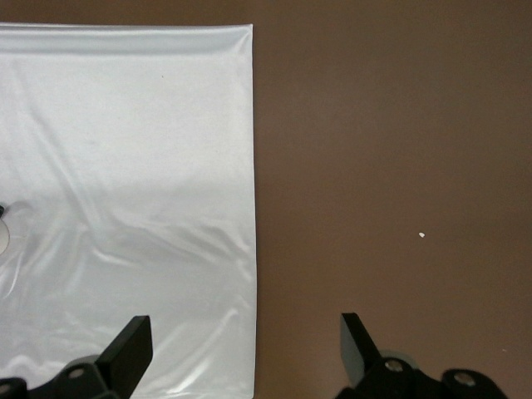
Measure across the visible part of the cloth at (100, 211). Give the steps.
Actual size ~ 43.7 cm
Edge pixels: (6, 211), (254, 211)
Size in pixels = 254 - 6 = 248 px
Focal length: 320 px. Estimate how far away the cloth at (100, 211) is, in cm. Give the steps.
Depth = focal length * actual size / size in pixels = 320 * 43.7 / 248 = 56.4 cm
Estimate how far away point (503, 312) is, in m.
0.607
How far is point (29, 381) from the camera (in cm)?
61.4
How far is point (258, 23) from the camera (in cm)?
51.5
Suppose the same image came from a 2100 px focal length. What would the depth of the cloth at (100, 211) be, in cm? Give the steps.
Depth = focal length * actual size / size in pixels = 2100 * 43.7 / 248 = 370.0 cm
